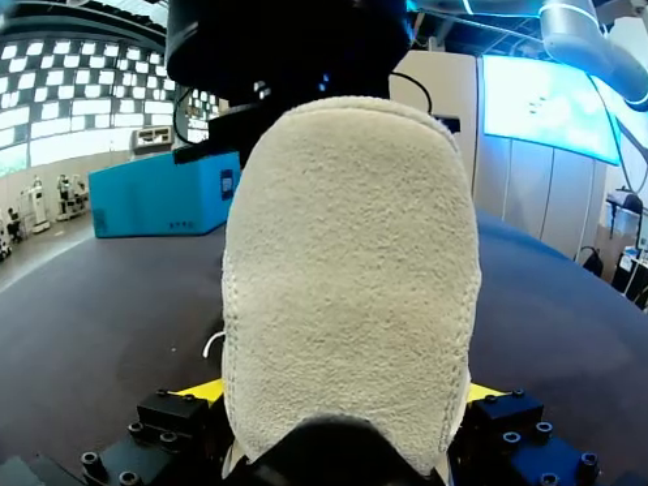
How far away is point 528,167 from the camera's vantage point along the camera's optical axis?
1.814 m

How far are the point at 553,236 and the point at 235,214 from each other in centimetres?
278.5

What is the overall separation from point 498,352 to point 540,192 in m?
2.485

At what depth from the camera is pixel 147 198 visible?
0.407m

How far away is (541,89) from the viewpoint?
1.217 m

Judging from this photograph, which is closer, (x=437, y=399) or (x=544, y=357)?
(x=437, y=399)

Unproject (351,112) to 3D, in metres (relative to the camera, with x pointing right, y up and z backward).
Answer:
(0.006, 0.031, -0.059)

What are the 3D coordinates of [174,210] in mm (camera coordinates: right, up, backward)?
(-251, 60, -412)

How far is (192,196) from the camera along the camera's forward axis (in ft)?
1.321

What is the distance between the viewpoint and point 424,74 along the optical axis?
183.8 centimetres

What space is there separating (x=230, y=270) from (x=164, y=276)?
26.0cm

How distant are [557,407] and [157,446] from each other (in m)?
0.190

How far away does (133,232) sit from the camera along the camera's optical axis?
1.412ft

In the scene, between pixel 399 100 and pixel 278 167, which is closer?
pixel 278 167

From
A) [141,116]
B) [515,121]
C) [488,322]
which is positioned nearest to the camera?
[488,322]

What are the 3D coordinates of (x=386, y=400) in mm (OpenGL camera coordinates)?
(13, -34, -52)

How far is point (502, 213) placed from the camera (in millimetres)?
1940

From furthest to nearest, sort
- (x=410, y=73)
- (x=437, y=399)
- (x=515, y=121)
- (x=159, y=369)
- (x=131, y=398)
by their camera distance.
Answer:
(x=410, y=73)
(x=515, y=121)
(x=159, y=369)
(x=131, y=398)
(x=437, y=399)

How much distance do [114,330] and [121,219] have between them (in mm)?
355

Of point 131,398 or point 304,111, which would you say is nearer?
point 304,111

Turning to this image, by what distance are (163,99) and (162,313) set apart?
659.0 centimetres

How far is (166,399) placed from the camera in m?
0.065

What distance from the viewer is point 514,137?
1475 millimetres
